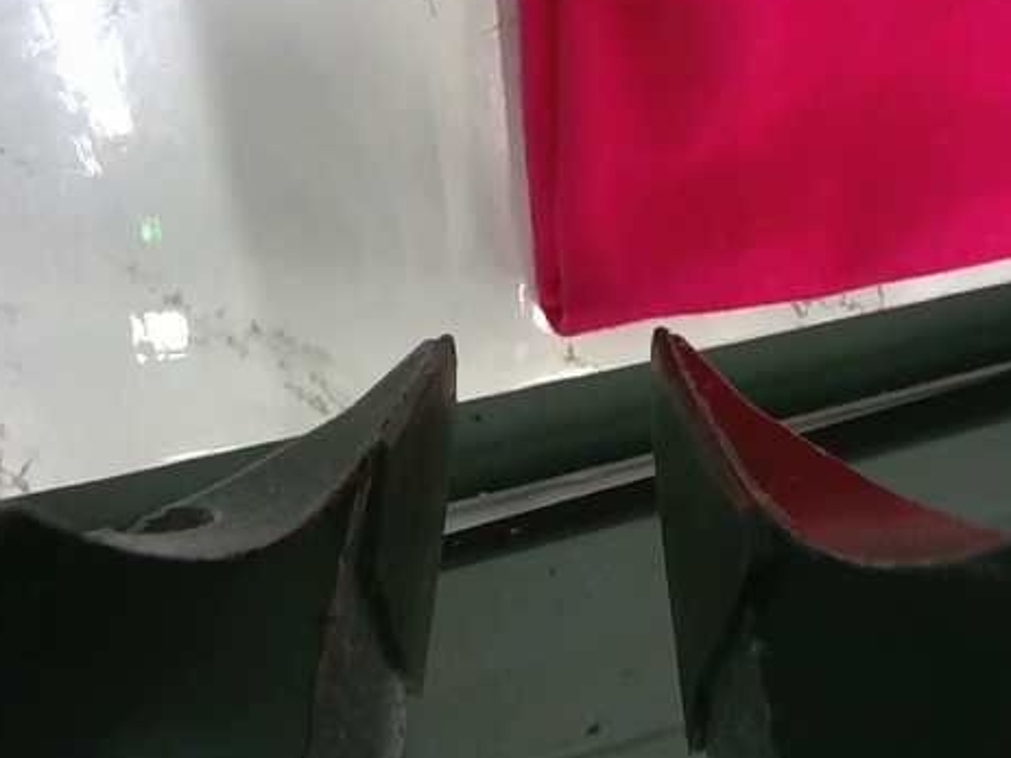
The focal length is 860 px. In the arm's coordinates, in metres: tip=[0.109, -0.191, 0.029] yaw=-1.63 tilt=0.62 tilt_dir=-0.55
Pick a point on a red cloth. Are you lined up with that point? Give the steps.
Red cloth: pixel (874, 9)
Spot straight below the gripper: (513, 311)
Offset right in the image ≈ 0.069 m
Offset up in the image ≈ 0.056 m
Image right, in the arm's axes = (cos(yaw), sin(yaw)) = (cos(-1.63), sin(-1.63)) = (-0.059, -0.998)
Image up, in the arm's axes = (-sin(yaw), cos(yaw)) = (0.998, -0.059)
Move = offset right · image right + offset up · image up = 0.069 · (-0.059, -0.998) + 0.056 · (0.998, -0.059) = (0.052, -0.072) m
New position = tip + move = (0.109, -0.191) + (0.052, -0.072) = (0.161, -0.263) m
Distance to move = √(0.052² + (-0.072)²) = 0.089 m
Lined up (within 0.02 m)? 0.089 ≥ 0.02, so no
